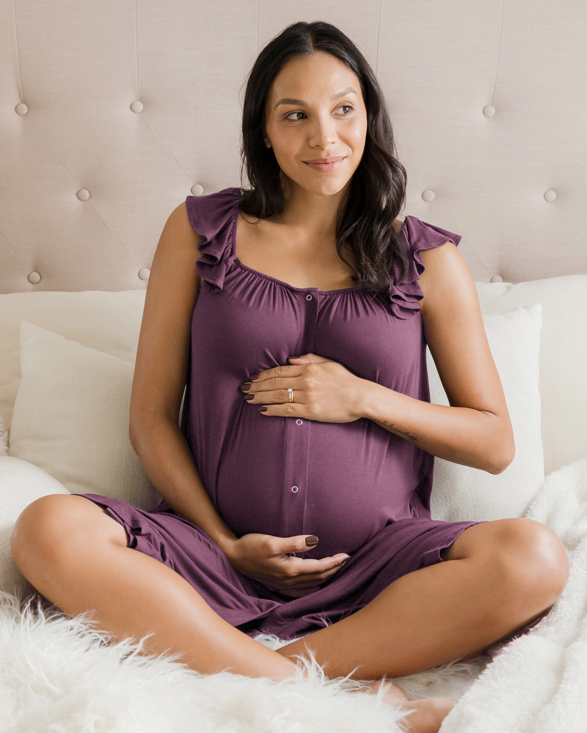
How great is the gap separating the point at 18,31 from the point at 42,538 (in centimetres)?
152

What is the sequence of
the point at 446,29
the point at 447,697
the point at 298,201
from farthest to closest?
the point at 446,29, the point at 298,201, the point at 447,697

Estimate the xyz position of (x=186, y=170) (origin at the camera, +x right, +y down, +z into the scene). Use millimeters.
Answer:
(-308, -566, 1845)

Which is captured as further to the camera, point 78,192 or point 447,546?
point 78,192

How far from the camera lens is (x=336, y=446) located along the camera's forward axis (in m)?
1.19

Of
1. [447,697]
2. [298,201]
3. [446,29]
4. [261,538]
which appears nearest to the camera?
[447,697]

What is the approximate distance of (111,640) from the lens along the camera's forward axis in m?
0.92

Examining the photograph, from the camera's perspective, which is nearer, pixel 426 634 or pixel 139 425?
pixel 426 634

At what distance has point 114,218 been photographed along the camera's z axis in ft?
6.07

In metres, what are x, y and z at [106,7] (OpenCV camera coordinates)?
(-0.52, -0.99, 1.77)

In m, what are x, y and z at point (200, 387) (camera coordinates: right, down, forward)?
(-0.18, 0.04, 1.26)

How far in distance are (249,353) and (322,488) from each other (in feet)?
0.93

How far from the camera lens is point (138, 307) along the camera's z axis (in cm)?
166

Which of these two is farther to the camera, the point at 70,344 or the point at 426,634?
the point at 70,344

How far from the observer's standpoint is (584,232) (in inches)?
73.0

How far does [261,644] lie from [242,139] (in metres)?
1.01

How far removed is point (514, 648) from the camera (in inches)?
35.8

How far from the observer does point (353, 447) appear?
3.97 ft

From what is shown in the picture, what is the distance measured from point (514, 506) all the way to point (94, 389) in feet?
3.02

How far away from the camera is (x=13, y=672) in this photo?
774mm

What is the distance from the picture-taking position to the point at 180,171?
1.84 m

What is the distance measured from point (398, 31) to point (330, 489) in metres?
1.33

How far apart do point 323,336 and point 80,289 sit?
38.5 inches
